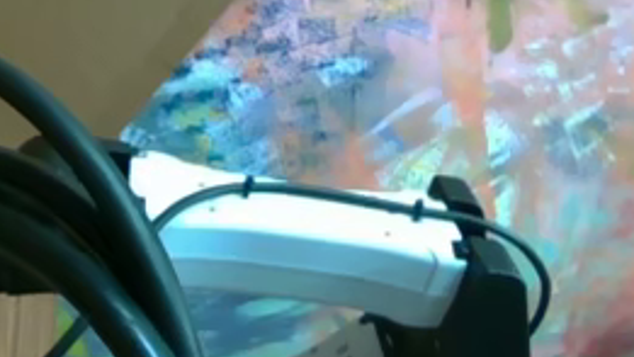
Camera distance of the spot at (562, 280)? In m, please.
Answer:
It's about 1.401 m away.
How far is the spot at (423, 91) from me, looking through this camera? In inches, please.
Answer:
43.4 in from the camera.
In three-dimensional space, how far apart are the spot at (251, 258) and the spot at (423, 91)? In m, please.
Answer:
Around 0.733 m, point to point.
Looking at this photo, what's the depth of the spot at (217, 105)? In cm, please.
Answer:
Roughly 103.9 cm from the viewpoint.
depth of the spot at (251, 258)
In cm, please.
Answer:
The camera is 40.9 cm from the spot at (251, 258).
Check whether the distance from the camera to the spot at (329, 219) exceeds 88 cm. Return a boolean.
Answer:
false
